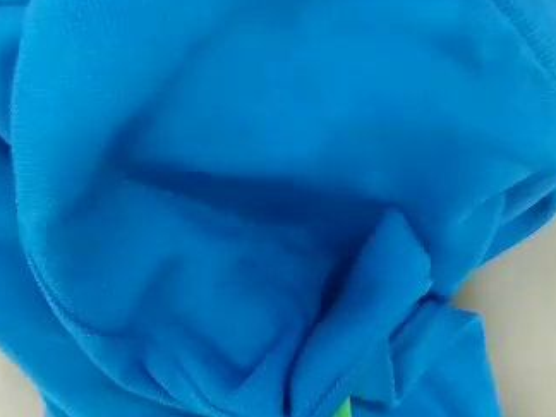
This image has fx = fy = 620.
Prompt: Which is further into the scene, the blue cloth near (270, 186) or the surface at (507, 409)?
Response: the surface at (507, 409)

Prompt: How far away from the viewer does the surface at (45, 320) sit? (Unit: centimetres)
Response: 13.2 cm

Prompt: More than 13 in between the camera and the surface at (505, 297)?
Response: no

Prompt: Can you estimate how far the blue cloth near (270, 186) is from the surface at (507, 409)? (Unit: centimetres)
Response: 12.5 cm

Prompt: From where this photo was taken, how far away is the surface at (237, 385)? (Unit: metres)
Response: 0.123 m

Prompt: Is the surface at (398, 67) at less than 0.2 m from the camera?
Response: yes

